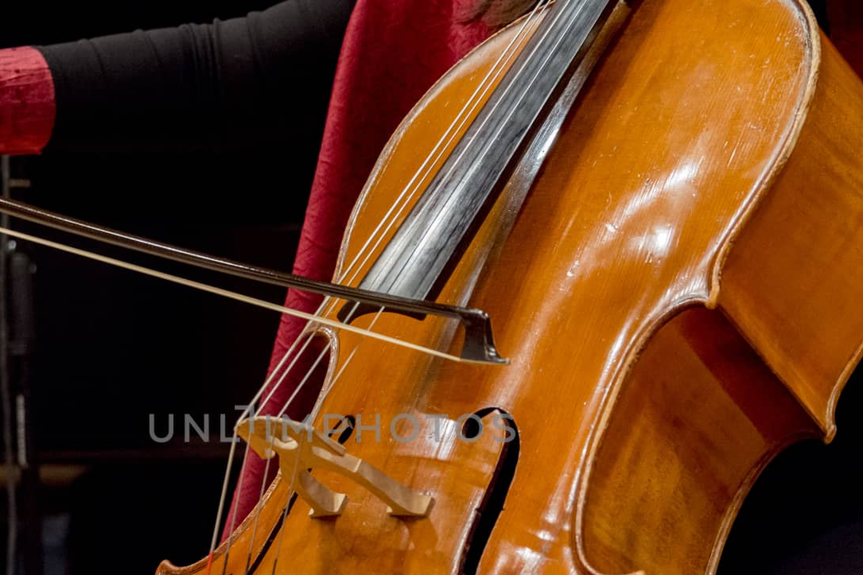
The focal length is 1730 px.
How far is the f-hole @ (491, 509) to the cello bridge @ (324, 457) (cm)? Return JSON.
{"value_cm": 11.0}

